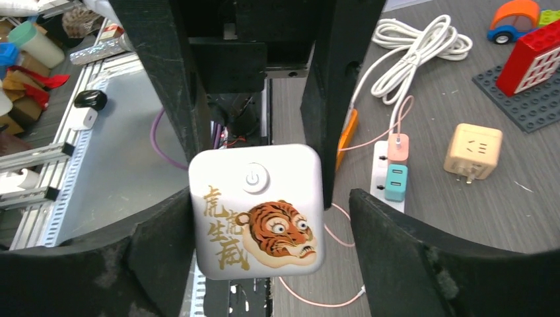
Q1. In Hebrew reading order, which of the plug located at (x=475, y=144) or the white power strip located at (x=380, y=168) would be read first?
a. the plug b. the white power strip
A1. a. the plug

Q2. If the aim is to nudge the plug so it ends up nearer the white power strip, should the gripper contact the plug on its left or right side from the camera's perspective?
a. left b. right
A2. b. right

